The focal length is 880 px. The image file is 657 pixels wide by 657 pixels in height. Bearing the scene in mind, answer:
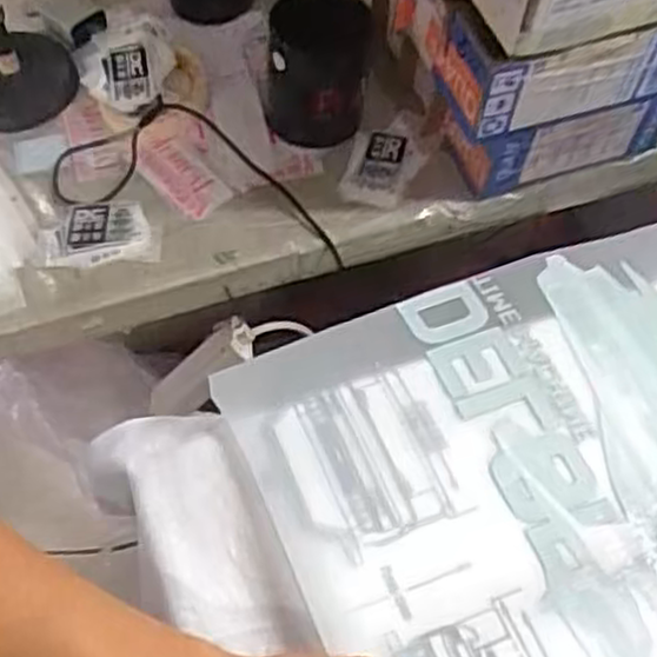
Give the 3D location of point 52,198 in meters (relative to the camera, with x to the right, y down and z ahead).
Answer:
(-0.225, -0.106, 0.700)

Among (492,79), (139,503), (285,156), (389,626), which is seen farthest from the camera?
(285,156)

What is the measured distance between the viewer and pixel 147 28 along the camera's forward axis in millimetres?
752

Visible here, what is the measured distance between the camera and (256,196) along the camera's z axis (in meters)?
0.699

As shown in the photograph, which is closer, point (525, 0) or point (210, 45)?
point (525, 0)

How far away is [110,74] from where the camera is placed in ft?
2.447

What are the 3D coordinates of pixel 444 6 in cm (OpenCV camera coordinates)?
(7.7, -21.6, 59.4)

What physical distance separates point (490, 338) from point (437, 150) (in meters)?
0.273

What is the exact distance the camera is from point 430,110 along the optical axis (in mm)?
711

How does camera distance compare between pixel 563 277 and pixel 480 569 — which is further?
pixel 563 277

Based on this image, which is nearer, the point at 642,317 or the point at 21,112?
the point at 642,317

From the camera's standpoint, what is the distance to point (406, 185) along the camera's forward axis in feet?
2.348

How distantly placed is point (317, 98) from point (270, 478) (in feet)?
1.180

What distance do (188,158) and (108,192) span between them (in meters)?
0.073

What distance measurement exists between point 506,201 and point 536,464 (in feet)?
1.072

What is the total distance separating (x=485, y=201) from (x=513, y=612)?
38.2 centimetres

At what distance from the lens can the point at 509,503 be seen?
43.7 cm

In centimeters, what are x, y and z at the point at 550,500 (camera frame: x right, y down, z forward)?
(10.8, 8.4, 43.7)

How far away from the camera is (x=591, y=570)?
1.382 ft

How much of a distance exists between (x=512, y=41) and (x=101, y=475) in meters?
0.358

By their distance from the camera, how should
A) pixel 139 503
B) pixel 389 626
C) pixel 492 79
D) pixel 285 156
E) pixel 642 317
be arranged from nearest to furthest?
pixel 389 626, pixel 139 503, pixel 642 317, pixel 492 79, pixel 285 156

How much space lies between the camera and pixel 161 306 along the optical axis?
0.671 meters

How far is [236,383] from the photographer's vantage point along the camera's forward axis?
1.568 feet
